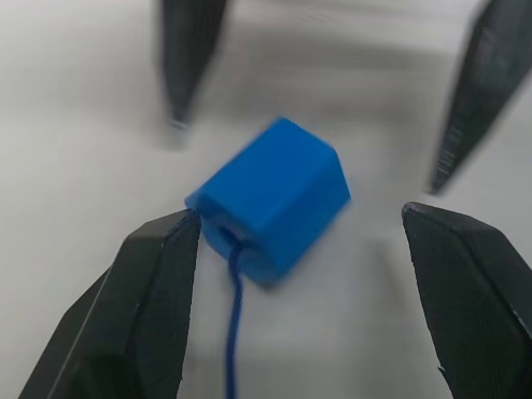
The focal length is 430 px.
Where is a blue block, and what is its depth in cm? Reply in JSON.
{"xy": [280, 192], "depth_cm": 10.0}
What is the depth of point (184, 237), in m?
0.08
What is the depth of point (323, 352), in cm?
9.4
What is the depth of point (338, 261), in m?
0.11
